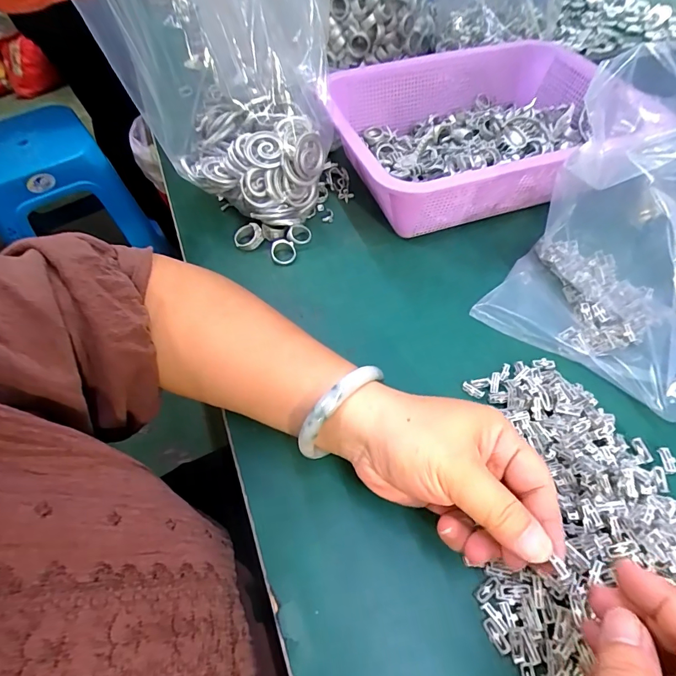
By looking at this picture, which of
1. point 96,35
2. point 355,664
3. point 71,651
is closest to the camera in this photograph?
point 71,651

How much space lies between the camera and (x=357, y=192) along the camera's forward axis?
1.467 ft

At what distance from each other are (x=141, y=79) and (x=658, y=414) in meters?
0.452

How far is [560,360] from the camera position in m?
0.327

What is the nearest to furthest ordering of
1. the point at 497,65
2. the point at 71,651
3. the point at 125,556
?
the point at 71,651
the point at 125,556
the point at 497,65

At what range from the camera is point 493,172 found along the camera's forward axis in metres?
0.337

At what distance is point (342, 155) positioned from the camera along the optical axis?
491 mm

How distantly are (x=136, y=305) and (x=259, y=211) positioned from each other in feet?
0.586

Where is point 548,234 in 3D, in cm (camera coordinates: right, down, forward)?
(19.4, -9.6, 38.2)

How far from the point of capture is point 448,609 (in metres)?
0.233

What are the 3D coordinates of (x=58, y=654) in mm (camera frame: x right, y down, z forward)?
(-107, 121, 158)

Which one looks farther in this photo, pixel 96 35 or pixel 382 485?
pixel 96 35

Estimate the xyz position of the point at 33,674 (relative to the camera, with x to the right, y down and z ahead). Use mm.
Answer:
(-111, 123, 151)

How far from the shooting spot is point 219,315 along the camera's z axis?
0.262 m

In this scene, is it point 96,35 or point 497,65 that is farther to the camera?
point 497,65

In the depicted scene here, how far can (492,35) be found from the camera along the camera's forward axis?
1.663ft

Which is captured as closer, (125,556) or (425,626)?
(125,556)

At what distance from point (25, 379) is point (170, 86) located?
0.892 feet

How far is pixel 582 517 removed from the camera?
0.244m

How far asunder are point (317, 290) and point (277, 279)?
0.041 metres

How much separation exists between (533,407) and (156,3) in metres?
0.395

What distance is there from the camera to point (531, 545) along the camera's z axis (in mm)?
190

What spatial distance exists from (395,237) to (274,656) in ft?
1.313
